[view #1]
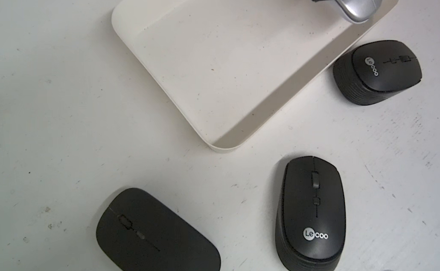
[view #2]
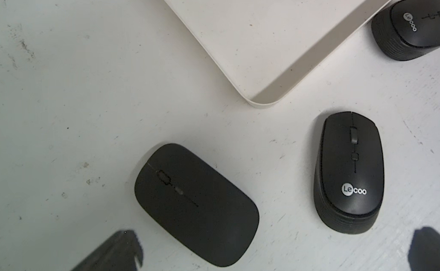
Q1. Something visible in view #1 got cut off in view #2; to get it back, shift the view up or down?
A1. Up

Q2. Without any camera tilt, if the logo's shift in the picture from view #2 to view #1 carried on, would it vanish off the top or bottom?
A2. Bottom

